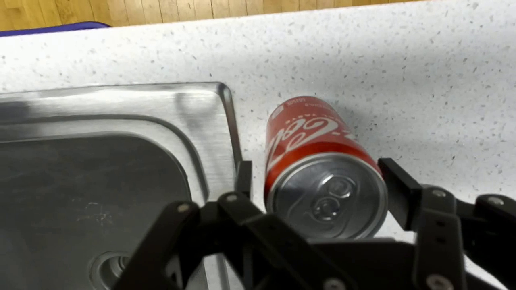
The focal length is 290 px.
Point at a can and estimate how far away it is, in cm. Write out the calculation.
Position in the image: (325, 188)
Edge pixels: (266, 167), (377, 167)
Span in the image = 377 - 266 = 111 px
Real span ≈ 5.2 cm
Depth = focal length × real span / span in the image = 290 × 5.2 / 111 = 13.6 cm
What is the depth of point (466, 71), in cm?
20.8
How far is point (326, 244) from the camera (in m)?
0.09
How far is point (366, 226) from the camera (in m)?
0.14
